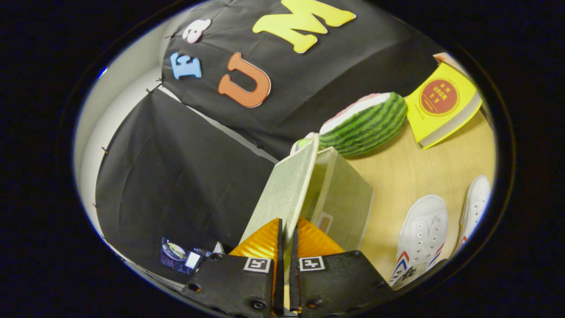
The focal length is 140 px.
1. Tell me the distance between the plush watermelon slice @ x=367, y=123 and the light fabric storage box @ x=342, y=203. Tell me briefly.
approx 22.2 centimetres
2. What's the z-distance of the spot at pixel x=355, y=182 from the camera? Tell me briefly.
Depth: 24.0 centimetres.
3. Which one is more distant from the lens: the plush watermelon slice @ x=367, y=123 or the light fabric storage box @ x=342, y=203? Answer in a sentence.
The farther one is the plush watermelon slice.
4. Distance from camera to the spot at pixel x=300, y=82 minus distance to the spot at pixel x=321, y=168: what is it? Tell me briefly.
Around 30.6 centimetres, I think.
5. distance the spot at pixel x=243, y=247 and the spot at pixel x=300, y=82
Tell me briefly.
~64.6 centimetres
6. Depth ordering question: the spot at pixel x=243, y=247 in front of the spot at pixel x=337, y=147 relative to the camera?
yes
